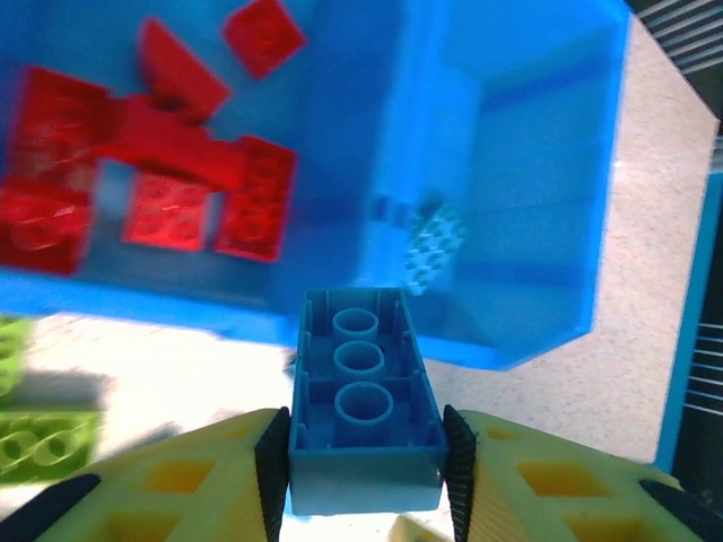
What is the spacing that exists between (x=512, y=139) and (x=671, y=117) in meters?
0.351

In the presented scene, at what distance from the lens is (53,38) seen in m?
0.207

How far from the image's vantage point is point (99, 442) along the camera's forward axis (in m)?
0.224

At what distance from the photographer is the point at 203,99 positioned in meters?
0.216

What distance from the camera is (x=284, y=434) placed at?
0.289 ft

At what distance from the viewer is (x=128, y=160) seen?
0.657 feet

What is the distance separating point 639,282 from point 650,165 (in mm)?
137

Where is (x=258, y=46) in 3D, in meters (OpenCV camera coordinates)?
(-0.057, -0.124, 0.241)

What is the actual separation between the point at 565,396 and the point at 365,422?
0.402 meters

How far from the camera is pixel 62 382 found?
0.215 meters

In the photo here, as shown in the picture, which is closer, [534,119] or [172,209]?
[172,209]

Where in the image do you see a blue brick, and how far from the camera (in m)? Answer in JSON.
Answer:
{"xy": [359, 361], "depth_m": 0.113}

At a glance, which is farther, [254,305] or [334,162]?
[254,305]

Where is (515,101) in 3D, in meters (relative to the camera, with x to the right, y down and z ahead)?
(0.114, -0.125, 0.322)

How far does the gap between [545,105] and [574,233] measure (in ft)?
0.322

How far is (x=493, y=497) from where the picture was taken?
6.3 centimetres

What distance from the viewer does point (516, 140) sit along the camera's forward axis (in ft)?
1.037

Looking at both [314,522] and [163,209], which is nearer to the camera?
[163,209]
